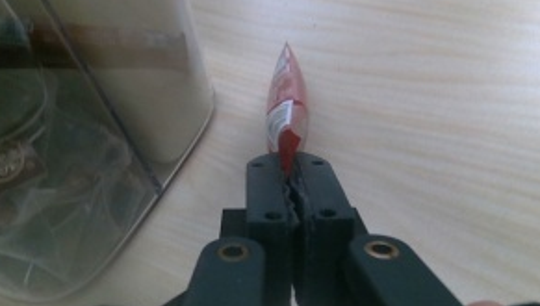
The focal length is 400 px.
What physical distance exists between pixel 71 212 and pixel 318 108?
0.132m

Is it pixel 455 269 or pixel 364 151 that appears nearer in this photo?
pixel 455 269

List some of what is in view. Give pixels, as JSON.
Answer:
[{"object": "red sachet", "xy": [284, 108]}]

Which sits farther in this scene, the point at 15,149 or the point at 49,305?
the point at 49,305

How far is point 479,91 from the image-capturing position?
214 millimetres

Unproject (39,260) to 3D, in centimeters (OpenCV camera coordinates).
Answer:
(-8.9, 4.1, 14.9)

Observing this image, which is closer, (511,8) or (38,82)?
(38,82)

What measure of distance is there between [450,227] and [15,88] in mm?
170

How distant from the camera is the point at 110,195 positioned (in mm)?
164

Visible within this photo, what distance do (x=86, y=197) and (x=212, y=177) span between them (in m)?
0.065

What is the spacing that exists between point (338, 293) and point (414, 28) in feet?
0.689

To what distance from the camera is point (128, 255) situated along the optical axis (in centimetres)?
18.1

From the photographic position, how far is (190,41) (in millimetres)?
183

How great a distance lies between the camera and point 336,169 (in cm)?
19.6

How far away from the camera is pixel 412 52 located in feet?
0.777

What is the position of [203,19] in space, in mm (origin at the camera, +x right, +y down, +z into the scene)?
(-47, -94, 283)

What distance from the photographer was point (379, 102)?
21.7 cm

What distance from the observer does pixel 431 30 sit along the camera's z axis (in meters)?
0.246
